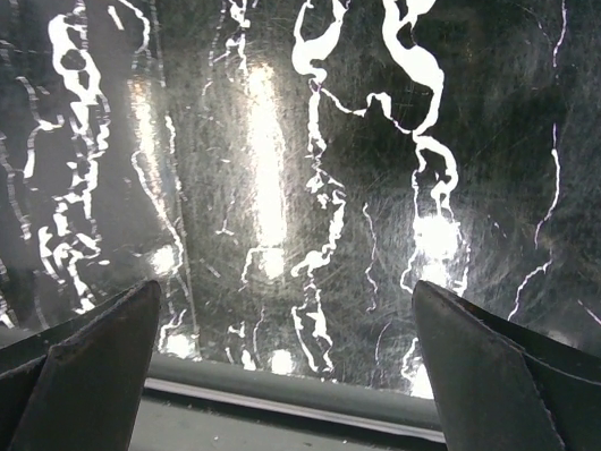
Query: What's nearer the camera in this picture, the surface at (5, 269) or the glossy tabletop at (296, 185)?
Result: the glossy tabletop at (296, 185)
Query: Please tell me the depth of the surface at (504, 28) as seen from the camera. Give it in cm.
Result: Close to 17.3 cm.
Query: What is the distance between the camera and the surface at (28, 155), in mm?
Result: About 258 mm.
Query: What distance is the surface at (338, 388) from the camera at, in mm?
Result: The camera is 261 mm from the surface at (338, 388).
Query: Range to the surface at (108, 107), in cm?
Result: It's roughly 23.1 cm from the lens.
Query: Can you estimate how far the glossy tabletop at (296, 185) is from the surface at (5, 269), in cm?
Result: My estimate is 22.4 cm.
